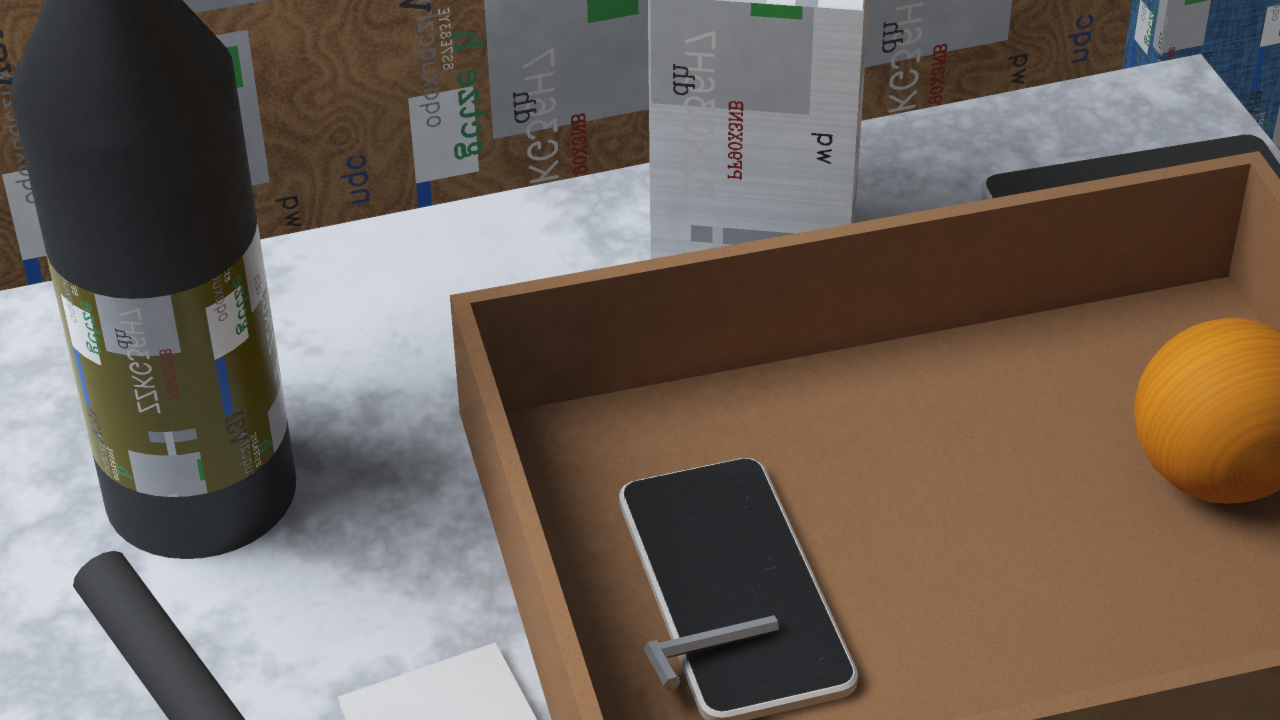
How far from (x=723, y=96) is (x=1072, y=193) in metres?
0.17

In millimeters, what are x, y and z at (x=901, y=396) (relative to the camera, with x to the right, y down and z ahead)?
(125, 17, 1159)

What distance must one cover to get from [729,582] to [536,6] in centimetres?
41.4

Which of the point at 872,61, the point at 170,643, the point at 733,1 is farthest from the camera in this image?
the point at 872,61

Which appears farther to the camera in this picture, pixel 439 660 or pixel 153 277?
pixel 439 660

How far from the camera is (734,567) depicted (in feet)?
3.50

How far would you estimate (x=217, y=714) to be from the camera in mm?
857

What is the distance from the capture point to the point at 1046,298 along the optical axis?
1.20 metres

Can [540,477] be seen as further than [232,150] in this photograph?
Yes

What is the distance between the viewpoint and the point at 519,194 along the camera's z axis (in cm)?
128.0

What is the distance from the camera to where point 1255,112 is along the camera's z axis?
7.780 ft

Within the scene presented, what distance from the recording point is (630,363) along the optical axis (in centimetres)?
115.3

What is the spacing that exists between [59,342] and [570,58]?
341mm

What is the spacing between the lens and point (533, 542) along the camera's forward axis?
3.257 ft

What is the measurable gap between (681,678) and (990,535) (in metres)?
0.16

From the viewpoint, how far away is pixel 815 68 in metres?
1.14

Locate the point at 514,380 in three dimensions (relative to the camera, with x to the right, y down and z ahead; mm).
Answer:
(-59, 10, 1141)
